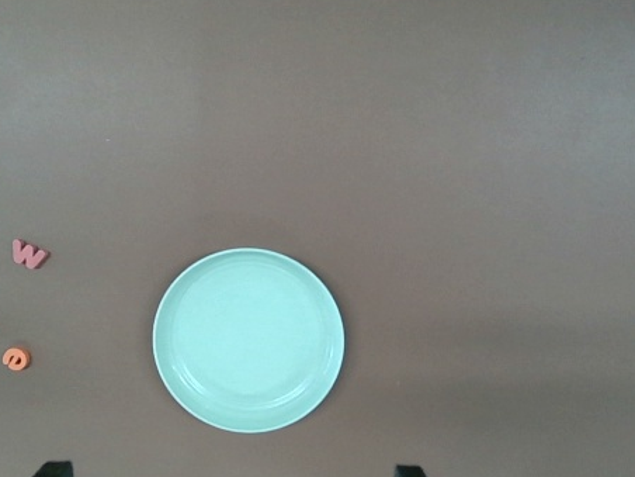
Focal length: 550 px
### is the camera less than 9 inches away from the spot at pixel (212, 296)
no

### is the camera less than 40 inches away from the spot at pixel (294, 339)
yes

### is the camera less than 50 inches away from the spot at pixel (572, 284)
yes

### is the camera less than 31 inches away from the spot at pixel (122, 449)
yes

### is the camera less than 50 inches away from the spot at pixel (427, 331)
yes

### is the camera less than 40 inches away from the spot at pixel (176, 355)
yes

